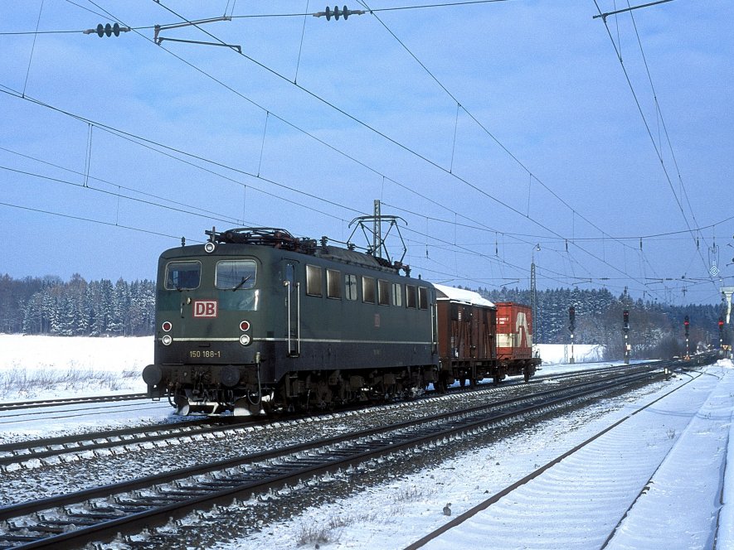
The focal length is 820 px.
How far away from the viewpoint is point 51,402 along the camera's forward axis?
22058 millimetres

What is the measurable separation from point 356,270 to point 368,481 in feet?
33.1

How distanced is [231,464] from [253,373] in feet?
16.1

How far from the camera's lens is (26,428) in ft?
49.9

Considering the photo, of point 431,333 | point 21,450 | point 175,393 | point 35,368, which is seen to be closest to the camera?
point 21,450

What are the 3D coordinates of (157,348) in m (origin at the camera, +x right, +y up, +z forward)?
(-4.31, -1.51, 16.73)

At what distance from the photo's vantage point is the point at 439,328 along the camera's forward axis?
1127 inches

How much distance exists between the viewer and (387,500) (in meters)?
9.49

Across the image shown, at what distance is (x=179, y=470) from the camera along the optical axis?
1008 centimetres

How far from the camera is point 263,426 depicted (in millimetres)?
15951

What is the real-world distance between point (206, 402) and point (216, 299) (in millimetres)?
2060

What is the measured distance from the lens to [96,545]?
6967 mm

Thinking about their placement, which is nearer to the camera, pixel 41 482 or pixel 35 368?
pixel 41 482

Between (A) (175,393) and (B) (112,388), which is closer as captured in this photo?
(A) (175,393)

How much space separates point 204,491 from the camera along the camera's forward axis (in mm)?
9305

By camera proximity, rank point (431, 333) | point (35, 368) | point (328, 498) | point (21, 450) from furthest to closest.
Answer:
point (35, 368)
point (431, 333)
point (21, 450)
point (328, 498)

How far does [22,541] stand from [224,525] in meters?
1.90

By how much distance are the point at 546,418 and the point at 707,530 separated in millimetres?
12582

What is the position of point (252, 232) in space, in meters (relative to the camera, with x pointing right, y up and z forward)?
(-2.51, 0.93, 17.91)

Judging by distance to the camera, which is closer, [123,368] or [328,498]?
[328,498]

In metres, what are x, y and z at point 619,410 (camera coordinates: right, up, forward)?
(6.93, -3.73, 22.74)

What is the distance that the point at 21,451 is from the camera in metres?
12.3

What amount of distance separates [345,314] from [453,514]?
439 inches
